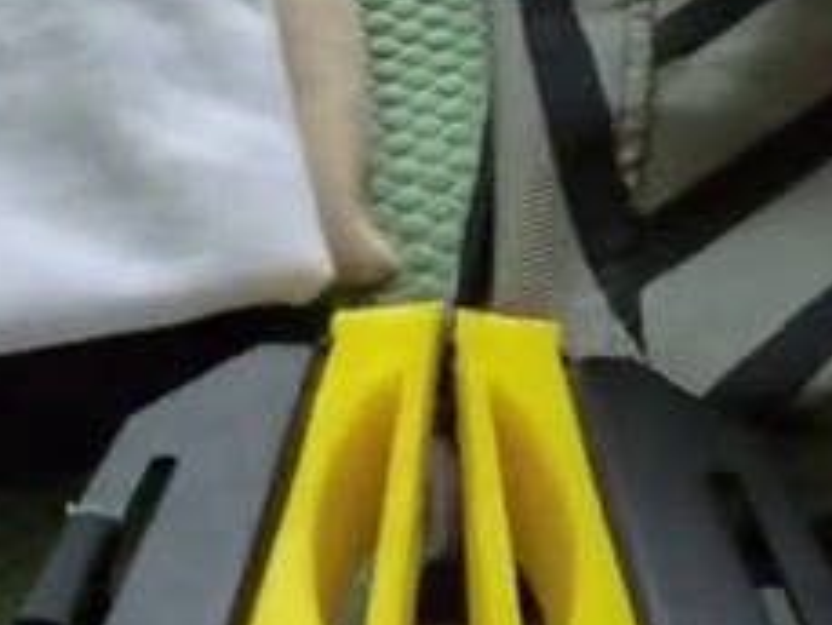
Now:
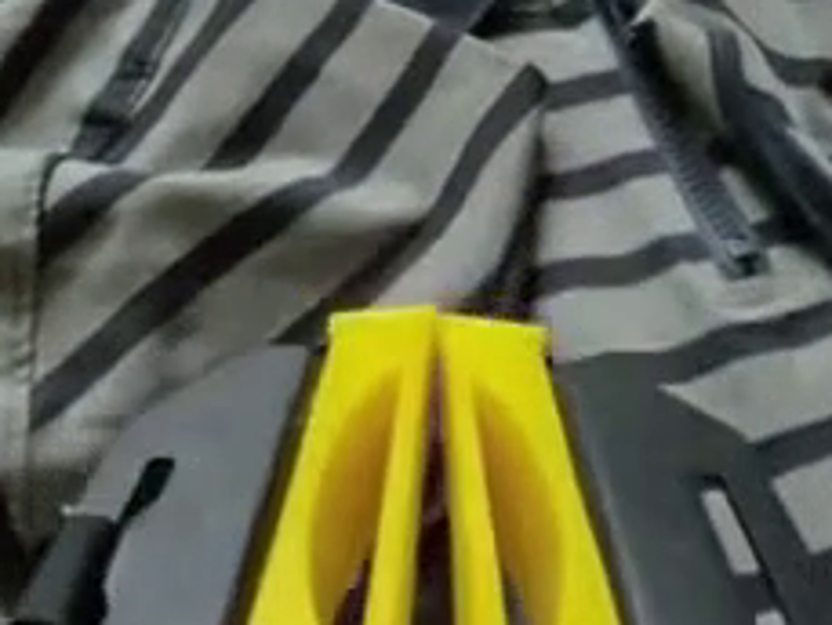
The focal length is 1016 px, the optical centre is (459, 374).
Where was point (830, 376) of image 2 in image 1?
out of view
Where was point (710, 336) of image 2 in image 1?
out of view
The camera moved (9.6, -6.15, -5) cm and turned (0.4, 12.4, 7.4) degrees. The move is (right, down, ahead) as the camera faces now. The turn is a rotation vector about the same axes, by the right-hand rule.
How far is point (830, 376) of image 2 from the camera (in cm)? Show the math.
Same point in image 1: out of view, so can't triangulate
Depth ≈ 24.7 cm
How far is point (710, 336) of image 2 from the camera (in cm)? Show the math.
Same point in image 1: out of view, so can't triangulate
Depth ≈ 25.3 cm
